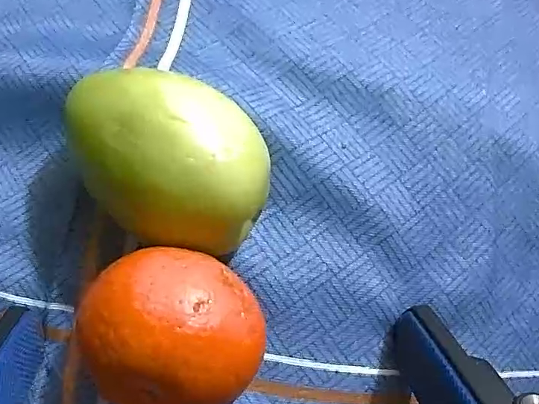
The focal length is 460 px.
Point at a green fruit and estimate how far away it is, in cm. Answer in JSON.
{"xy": [170, 155], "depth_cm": 9.1}
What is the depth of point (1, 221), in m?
0.12
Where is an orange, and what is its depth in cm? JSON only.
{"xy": [170, 333], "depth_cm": 7.9}
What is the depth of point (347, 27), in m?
0.13
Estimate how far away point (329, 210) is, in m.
0.12
